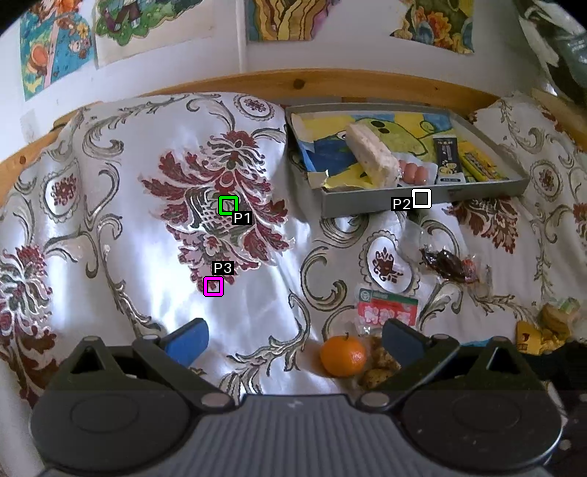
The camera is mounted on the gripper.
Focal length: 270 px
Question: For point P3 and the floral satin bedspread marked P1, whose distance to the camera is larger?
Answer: the floral satin bedspread marked P1

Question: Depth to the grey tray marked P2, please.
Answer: 11.4 in

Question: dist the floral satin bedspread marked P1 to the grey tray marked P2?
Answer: 8.5 in

